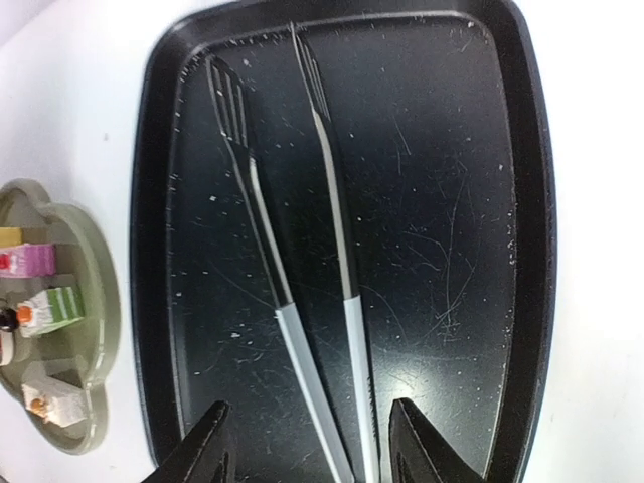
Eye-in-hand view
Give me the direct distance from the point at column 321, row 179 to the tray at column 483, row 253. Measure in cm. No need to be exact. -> 10
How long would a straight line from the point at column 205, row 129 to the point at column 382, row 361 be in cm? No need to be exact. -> 18
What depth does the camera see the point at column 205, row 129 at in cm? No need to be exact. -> 21
